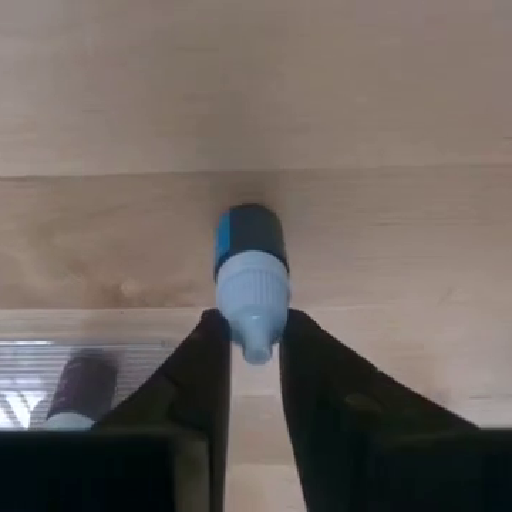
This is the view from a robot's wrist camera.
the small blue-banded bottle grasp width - 0.6 inches
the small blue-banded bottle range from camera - 4.2 inches
